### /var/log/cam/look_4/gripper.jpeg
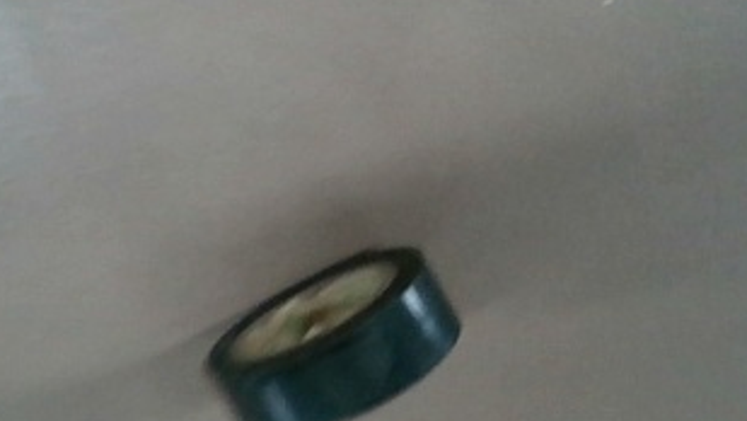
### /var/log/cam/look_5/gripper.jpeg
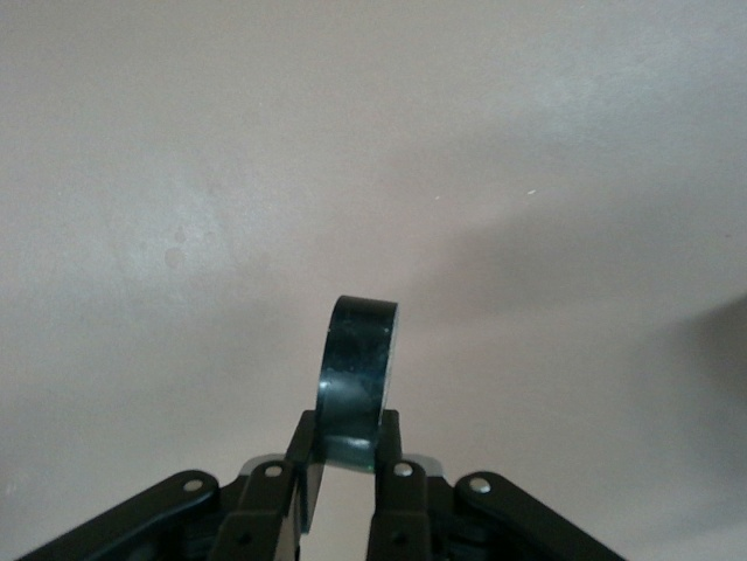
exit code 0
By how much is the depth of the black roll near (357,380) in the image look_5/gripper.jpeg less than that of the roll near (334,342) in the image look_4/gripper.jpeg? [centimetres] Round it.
6
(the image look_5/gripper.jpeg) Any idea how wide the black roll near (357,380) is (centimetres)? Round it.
2
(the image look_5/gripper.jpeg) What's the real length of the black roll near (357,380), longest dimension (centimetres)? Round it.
5
